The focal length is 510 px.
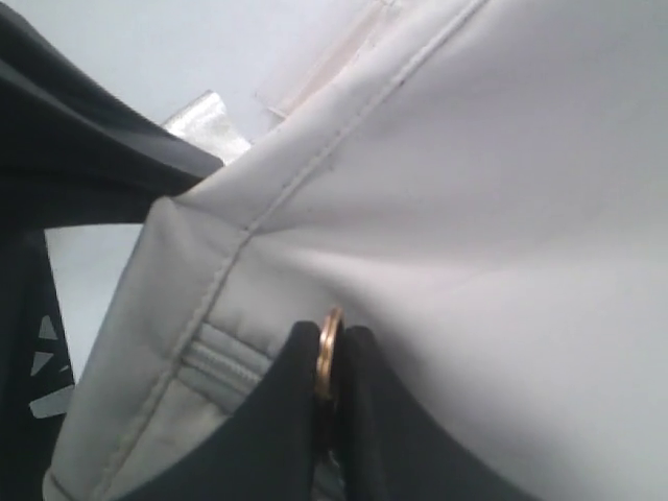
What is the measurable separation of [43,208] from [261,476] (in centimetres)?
10.1

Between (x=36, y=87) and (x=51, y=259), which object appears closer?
(x=36, y=87)

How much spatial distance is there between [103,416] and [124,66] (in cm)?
34.4

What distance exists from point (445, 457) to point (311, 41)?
1.101ft

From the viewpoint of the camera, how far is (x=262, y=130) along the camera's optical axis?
1.157ft

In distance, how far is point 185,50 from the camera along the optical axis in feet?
1.300

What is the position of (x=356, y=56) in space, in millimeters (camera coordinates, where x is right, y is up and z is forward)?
(16, 116, 345)

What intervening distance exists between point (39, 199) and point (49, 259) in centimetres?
29.3

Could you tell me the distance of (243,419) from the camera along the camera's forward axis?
0.078 meters

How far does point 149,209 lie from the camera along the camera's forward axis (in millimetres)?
144

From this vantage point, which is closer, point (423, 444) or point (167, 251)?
point (423, 444)

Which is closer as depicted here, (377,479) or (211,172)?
(377,479)

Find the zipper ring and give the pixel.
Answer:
(331, 336)

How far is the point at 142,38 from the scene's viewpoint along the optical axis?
0.414 meters

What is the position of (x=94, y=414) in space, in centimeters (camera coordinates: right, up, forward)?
(-6.3, -4.9, 13.7)

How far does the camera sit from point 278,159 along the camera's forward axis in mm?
141

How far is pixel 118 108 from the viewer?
14.7 centimetres

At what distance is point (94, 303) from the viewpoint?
36.1 centimetres
